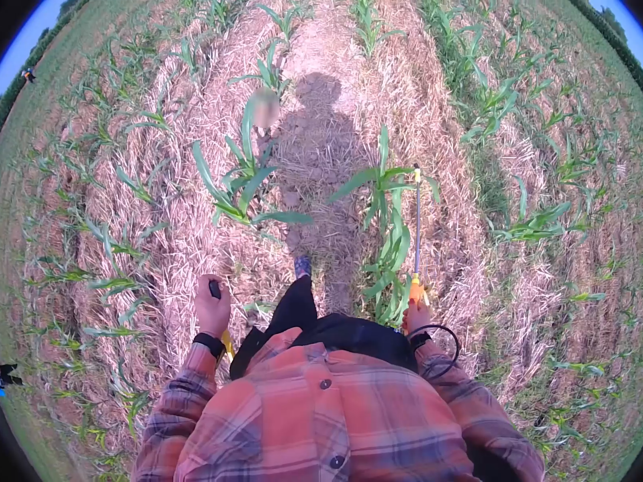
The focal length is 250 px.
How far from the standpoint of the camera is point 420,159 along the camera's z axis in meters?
1.308

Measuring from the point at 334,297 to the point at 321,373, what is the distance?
3.222 ft

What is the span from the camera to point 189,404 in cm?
27.7

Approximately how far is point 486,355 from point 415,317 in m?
1.075

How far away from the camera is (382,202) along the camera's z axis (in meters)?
1.107

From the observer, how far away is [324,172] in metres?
1.269

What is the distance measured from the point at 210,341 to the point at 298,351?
0.619ft

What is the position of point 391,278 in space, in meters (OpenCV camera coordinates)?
(0.292, 0.157, 1.002)

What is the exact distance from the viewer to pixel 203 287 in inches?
16.76

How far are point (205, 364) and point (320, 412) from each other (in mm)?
274

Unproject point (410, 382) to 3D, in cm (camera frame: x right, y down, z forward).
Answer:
(9.9, 15.9, 23.1)

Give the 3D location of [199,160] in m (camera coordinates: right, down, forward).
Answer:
(-0.495, -0.325, 0.873)

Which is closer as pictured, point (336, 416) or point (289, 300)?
point (336, 416)

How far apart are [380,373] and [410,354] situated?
16.0 cm

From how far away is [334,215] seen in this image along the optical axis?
4.179ft

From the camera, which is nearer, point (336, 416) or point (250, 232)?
point (336, 416)

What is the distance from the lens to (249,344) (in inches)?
22.28

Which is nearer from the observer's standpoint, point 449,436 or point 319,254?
point 449,436

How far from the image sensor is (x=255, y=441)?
0.147 meters

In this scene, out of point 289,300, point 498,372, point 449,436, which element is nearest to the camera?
point 449,436

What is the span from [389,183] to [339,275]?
0.509 m

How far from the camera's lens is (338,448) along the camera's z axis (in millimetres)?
139

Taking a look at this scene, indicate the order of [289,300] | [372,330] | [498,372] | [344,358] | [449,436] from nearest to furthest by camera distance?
[449,436]
[344,358]
[372,330]
[289,300]
[498,372]
